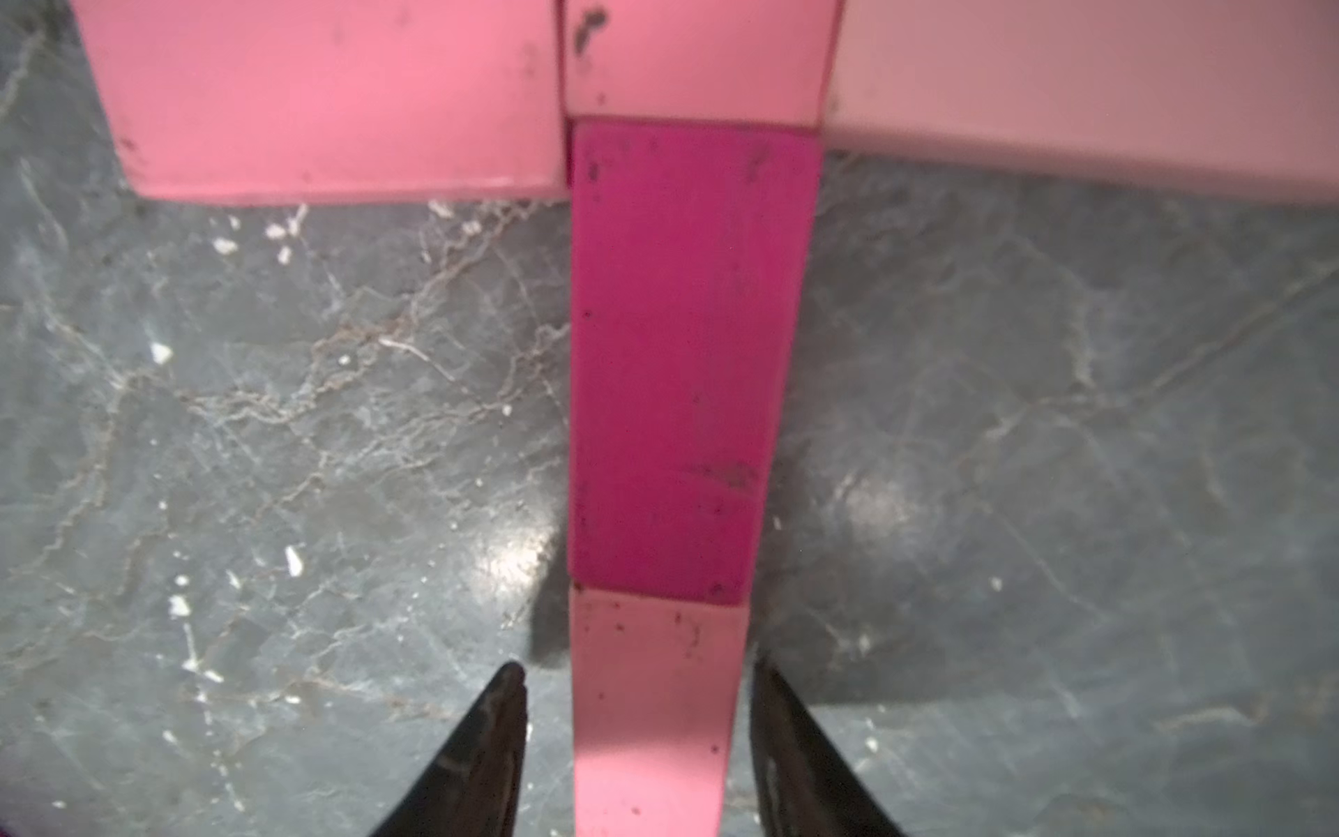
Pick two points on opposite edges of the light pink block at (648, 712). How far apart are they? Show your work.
Actual span ≈ 2.8 cm
Endpoints: (573, 712), (735, 712)
Span in pixels = 735 − 573 = 162 px
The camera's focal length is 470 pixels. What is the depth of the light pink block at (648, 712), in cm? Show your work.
Depth = focal length × actual span ÷ span in pixels = 470 × 2.8 ÷ 162 = 8.1 cm
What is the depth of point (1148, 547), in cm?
7.6
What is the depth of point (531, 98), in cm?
5.3
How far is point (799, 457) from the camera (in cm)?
7.8
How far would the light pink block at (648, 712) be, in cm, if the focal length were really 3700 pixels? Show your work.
Depth = focal length × actual span ÷ span in pixels = 3700 × 2.8 ÷ 162 = 64.0 cm
